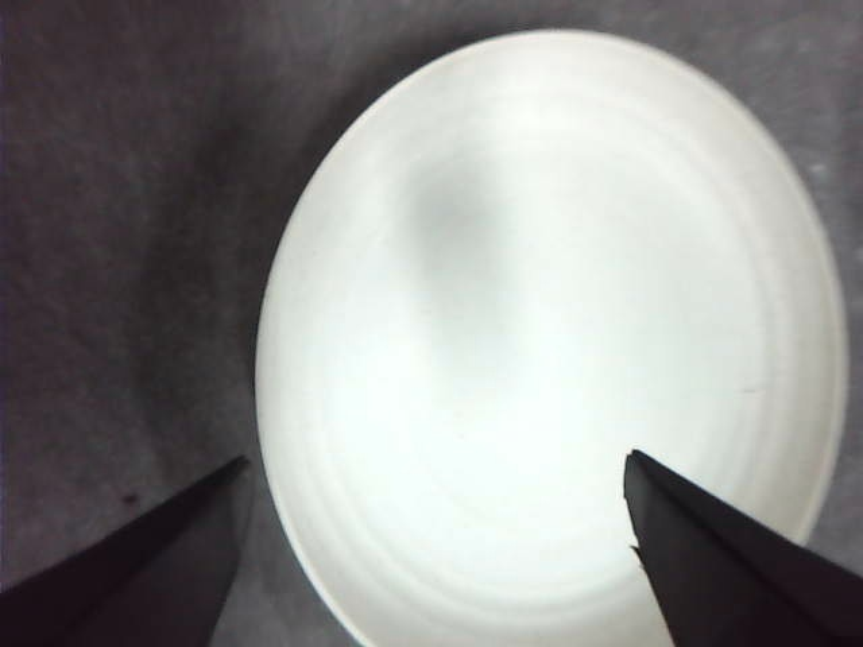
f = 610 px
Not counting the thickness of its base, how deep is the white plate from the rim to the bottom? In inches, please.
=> 0.8
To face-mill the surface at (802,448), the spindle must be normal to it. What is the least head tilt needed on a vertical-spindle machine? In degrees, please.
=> 40
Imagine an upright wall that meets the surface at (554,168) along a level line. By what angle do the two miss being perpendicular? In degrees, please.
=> 4
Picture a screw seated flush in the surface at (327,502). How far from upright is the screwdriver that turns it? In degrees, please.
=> 37
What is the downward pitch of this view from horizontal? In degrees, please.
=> 71
